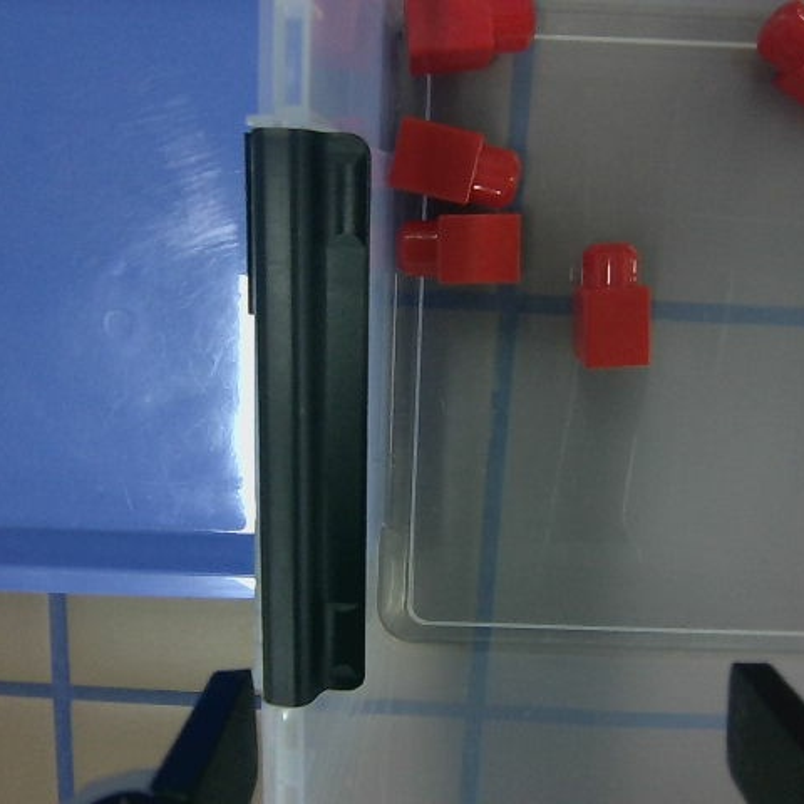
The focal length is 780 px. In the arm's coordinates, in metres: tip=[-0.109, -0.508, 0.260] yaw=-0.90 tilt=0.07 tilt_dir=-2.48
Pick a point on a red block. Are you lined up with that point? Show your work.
Red block: pixel (613, 310)
Where the gripper would land: (453, 428)
Error right in the image ≈ 0.073 m
Error up in the image ≈ 0.063 m
Image right, in the arm's axes = (cos(yaw), sin(yaw)) = (cos(-0.90), sin(-0.90)) = (0.622, -0.783)
Image up, in the arm's axes = (-sin(yaw), cos(yaw)) = (0.783, 0.622)
Move = error right × image right + error up × image up = 0.073 × (0.622, -0.783) + 0.063 × (0.783, 0.622) = (0.095, -0.018) m
Goal = tip + move = (-0.109, -0.508) + (0.095, -0.018) = (-0.014, -0.526) m
Distance to move = √(0.095² + (-0.018)²) = 0.097 m
Lined up (within 0.02 m)? 0.097 ≥ 0.02, so no
